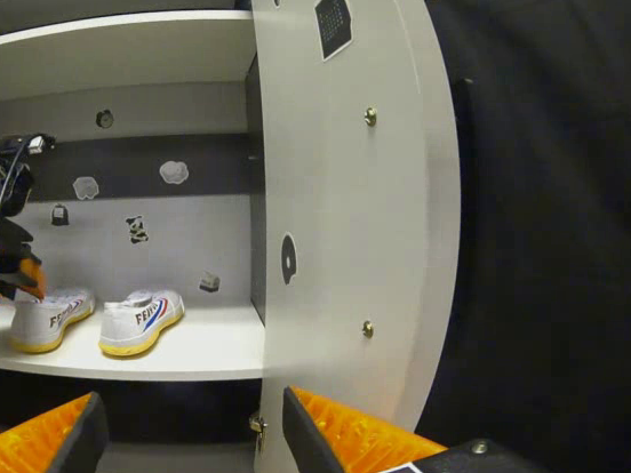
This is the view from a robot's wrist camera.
Prompt: So how far away from us is the surface at (x=287, y=25) in this picture?
Response: Approx. 23.7 cm.

Prompt: Let me know the depth of the surface at (x=209, y=104).
Response: Approx. 61.2 cm.

Prompt: Say how far the surface at (x=306, y=128) is from the surface at (x=287, y=25).
Response: Approx. 10.2 cm.

Prompt: Could you estimate how far the surface at (x=306, y=128) is from the camera?
Response: Approx. 23.3 cm.

Prompt: Could you estimate how far the surface at (x=231, y=8) is from the camera?
Response: Approx. 56.7 cm.

